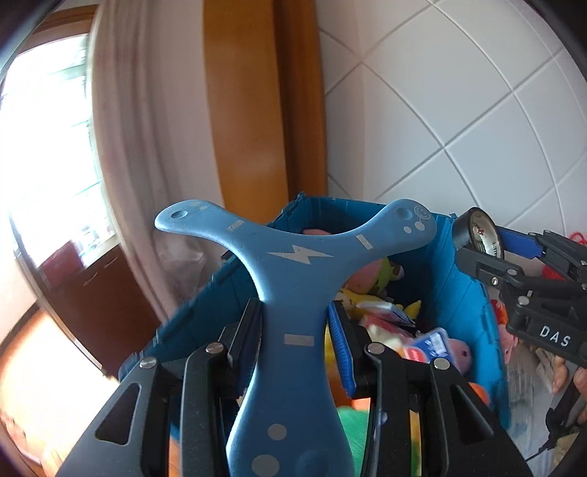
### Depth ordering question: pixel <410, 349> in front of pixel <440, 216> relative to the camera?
Yes

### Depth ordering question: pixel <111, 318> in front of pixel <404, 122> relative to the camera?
No

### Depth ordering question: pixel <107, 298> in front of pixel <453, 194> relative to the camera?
No

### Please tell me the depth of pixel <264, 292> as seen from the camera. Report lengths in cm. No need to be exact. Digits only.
12

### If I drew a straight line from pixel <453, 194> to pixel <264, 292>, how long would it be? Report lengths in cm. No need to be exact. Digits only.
85

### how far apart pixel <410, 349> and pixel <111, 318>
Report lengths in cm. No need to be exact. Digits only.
147

